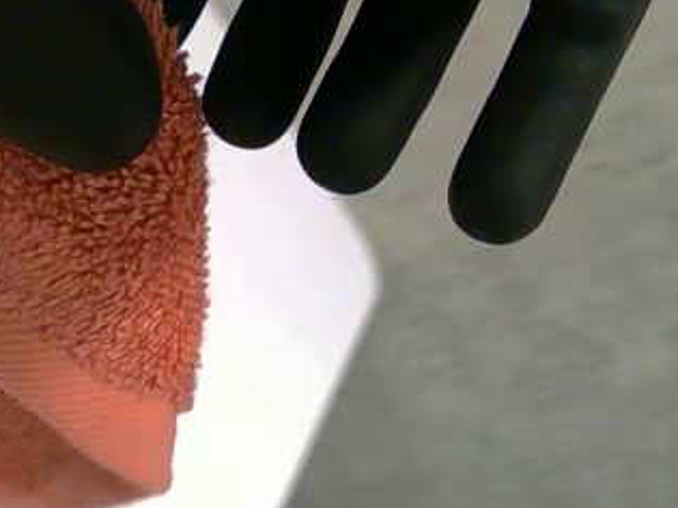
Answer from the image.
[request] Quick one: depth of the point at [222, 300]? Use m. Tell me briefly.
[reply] About 0.557 meters.
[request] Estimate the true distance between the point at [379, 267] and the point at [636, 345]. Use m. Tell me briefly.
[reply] Roughly 0.231 meters in a straight line.
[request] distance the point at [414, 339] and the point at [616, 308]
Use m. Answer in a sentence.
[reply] My estimate is 0.183 meters.
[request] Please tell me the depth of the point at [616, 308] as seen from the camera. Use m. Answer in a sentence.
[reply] It's about 0.764 meters away.
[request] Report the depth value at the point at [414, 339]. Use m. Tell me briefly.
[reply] 0.833 meters.
